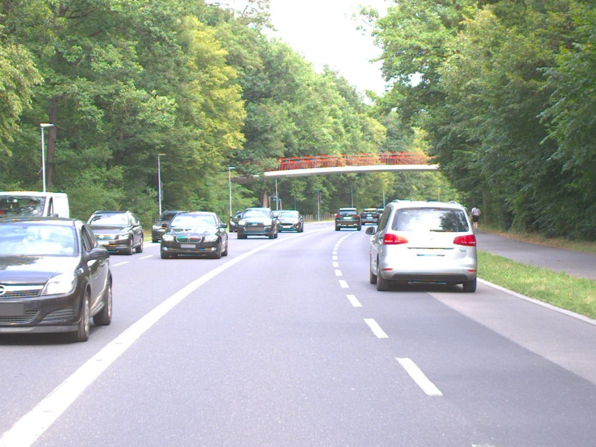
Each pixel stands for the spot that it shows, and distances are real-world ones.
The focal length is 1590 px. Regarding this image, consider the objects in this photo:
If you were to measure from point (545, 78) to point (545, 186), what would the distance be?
7.88 m

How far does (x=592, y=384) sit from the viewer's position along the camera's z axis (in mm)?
14297

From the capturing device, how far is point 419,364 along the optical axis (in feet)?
51.9

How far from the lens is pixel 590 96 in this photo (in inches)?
1848

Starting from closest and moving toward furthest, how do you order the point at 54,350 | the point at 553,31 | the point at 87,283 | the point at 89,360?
1. the point at 89,360
2. the point at 54,350
3. the point at 87,283
4. the point at 553,31

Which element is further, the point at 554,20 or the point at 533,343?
the point at 554,20

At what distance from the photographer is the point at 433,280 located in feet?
93.5

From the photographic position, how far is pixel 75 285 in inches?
729

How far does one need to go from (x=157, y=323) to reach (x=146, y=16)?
54.6 m

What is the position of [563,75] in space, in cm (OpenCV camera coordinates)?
(783, -433, 4713)

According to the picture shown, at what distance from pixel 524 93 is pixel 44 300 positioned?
40.2m

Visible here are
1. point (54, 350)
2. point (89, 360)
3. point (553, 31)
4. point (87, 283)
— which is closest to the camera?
point (89, 360)

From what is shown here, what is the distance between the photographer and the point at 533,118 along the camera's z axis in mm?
56472

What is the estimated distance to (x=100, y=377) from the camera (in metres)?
14.6

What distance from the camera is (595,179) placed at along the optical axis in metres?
53.5

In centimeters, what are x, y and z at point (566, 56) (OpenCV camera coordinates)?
(911, -562, 5431)

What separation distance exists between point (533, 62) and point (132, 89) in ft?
83.1

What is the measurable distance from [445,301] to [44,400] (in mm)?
14901

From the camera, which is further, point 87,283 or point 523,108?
point 523,108

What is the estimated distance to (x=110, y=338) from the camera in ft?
62.0

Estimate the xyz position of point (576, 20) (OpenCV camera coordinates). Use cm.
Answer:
(948, -687, 5458)

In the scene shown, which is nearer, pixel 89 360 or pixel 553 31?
pixel 89 360

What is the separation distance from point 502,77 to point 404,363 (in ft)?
137
